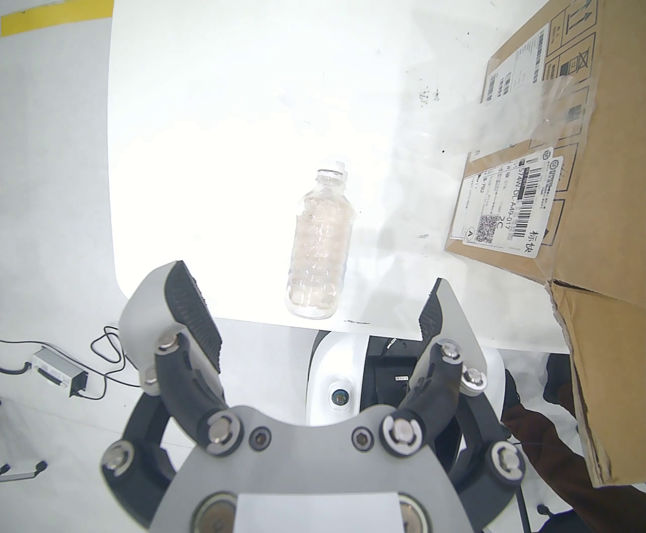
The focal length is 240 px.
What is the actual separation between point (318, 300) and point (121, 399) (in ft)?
4.650

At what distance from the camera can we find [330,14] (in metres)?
0.263

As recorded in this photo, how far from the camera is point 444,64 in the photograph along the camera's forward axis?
0.268 m

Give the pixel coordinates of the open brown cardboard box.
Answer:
[596, 150]

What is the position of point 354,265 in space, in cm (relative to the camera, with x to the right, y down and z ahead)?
(5.5, -0.4, 32.7)

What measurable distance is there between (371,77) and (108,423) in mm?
1786

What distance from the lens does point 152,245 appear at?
0.334 m

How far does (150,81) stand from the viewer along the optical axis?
28.9cm

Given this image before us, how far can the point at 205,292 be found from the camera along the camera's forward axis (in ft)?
1.129

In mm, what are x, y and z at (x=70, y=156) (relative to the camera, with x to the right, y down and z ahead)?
(-1016, -469, 923)

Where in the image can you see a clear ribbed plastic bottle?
(319, 246)

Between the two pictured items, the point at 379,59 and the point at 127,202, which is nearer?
the point at 379,59

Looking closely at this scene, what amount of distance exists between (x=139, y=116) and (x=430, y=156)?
37.8 cm

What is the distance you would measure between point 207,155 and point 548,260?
0.363m

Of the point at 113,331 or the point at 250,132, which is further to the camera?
the point at 113,331

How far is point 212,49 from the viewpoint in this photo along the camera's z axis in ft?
0.911

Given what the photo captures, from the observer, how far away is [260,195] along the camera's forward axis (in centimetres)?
31.3

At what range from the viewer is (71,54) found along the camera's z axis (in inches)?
33.43

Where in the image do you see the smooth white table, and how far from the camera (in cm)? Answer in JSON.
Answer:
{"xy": [228, 126], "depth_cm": 29.7}

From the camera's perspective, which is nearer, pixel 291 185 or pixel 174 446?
pixel 291 185
